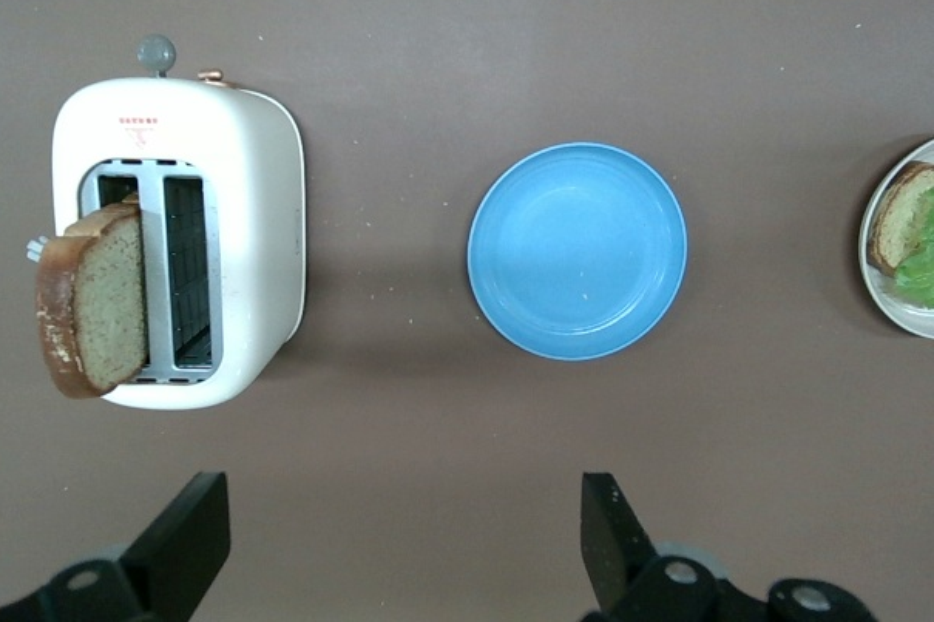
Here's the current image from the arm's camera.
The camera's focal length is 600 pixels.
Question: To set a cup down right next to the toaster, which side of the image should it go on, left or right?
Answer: Left

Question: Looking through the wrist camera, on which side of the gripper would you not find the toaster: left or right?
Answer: Right

